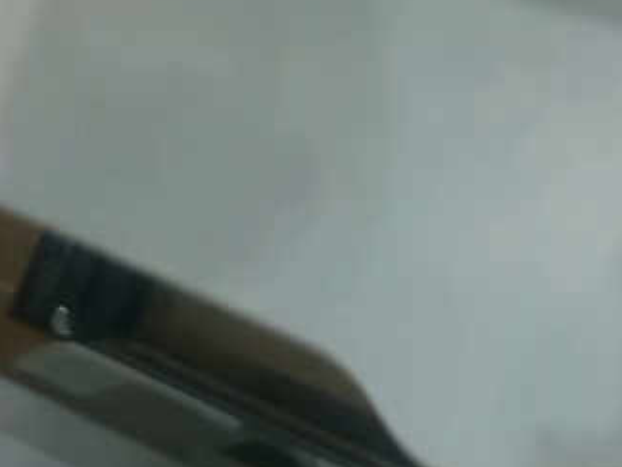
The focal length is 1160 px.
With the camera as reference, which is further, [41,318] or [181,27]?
[41,318]

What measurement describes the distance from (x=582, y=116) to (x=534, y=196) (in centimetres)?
3.3

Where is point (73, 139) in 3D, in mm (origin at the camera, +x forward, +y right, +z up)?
(467, -94, 37)

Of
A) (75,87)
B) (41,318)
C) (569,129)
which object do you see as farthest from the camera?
(41,318)

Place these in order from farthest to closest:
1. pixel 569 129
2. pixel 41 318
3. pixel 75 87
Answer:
pixel 41 318
pixel 75 87
pixel 569 129

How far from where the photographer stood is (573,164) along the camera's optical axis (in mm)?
419

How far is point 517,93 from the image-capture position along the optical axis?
42.4 centimetres

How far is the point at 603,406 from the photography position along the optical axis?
41.6cm

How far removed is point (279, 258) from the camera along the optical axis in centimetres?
44.6

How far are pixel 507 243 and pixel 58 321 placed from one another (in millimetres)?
1007

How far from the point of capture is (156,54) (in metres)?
0.46

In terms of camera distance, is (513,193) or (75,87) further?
(75,87)

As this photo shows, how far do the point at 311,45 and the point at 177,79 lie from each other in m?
0.06

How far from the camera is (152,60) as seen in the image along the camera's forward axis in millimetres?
459

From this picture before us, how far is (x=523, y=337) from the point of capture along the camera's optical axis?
423mm

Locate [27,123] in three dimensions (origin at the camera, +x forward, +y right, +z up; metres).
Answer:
(0.472, -0.113, 0.044)

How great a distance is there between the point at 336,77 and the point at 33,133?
12.5 centimetres

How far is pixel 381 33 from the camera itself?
1.432 feet

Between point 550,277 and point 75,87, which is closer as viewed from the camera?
point 550,277

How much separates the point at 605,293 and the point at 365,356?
91 mm

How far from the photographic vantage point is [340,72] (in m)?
0.44

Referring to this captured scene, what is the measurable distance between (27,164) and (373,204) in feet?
0.47

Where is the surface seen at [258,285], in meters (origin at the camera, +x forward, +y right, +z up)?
(0.448, -0.020, -0.020)
